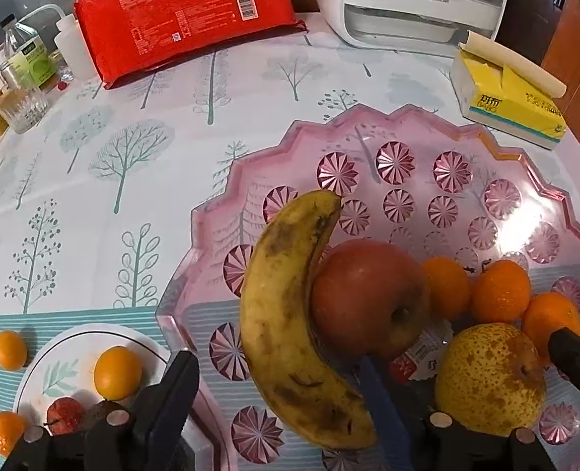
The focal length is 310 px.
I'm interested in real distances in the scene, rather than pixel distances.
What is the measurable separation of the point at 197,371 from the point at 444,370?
0.397ft

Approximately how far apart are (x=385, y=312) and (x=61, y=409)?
0.688 feet

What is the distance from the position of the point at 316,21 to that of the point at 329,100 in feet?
0.786

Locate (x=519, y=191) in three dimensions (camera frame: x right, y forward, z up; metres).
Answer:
(0.163, 0.175, 0.038)

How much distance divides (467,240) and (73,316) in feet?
1.001

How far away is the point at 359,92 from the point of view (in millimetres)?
307

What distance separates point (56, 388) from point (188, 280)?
0.166 meters

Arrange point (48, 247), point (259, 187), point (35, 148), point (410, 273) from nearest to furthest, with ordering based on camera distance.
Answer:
point (410, 273), point (259, 187), point (48, 247), point (35, 148)

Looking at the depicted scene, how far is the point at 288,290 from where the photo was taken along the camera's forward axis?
0.443 ft

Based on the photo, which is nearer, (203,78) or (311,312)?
(311,312)

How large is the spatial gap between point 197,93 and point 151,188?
0.141 meters

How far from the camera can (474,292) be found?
0.158 meters

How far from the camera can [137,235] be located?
22.8cm

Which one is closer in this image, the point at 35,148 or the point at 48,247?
the point at 48,247

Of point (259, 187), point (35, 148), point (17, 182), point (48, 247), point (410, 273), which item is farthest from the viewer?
point (35, 148)

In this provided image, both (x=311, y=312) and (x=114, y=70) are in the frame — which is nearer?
(x=311, y=312)

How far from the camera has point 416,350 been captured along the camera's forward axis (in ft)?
0.568

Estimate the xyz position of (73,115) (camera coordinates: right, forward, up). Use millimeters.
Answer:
(-301, 338, 184)

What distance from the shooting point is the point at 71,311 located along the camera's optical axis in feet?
0.648

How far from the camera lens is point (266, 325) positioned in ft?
0.420

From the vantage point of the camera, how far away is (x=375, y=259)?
0.469ft

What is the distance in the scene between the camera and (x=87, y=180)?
26.6 cm

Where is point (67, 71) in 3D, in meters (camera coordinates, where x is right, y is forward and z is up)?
(-0.393, 0.398, 0.321)
